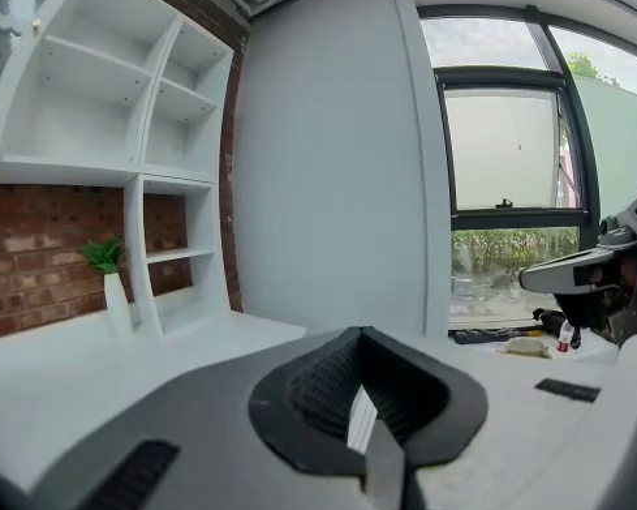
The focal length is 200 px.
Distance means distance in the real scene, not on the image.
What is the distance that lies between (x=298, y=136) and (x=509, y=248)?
53.80 inches

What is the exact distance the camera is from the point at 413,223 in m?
0.709

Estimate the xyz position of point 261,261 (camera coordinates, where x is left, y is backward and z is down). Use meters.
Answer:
(0.320, -1.109, 0.039)

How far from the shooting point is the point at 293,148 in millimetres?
901

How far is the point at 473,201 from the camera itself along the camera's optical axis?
86.9 centimetres

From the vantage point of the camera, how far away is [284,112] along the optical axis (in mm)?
896

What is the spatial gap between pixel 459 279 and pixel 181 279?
1.548 meters

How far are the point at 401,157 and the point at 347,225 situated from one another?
36.9 cm

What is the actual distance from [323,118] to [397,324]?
1.014m

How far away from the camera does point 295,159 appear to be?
0.907 meters

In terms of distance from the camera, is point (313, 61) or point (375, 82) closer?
point (375, 82)

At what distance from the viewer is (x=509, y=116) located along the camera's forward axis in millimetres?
640

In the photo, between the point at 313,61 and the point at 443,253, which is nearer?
the point at 443,253

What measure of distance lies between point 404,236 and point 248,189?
2.870 ft

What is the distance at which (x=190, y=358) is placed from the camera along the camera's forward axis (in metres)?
0.495

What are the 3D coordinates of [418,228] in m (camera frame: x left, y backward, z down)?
(-0.392, -0.702, -0.099)

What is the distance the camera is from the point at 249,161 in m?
1.047

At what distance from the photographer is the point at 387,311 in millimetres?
821

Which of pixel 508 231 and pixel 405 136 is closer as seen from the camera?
pixel 405 136

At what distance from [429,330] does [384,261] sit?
357 millimetres

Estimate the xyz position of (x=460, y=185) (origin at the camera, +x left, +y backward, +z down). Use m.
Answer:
(-0.786, -0.875, -0.379)
